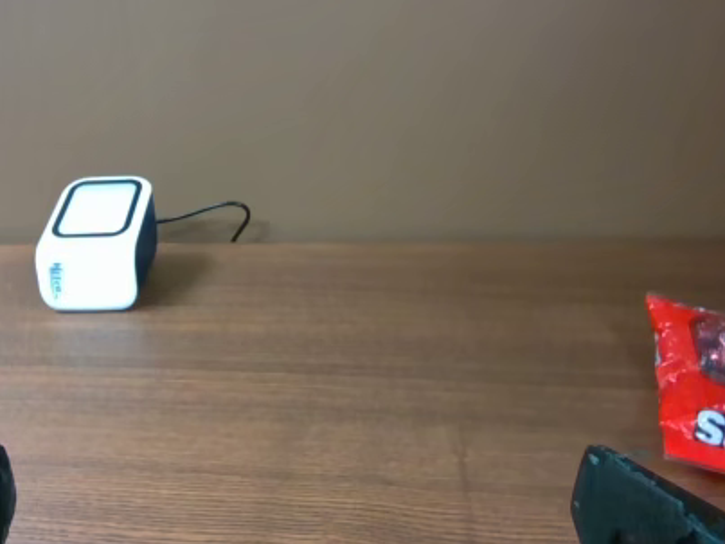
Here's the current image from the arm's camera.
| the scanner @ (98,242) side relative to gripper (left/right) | left |
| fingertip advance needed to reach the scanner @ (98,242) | 15.5 inches |
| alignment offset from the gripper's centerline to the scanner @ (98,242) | 6.8 inches left; 5.0 inches down |
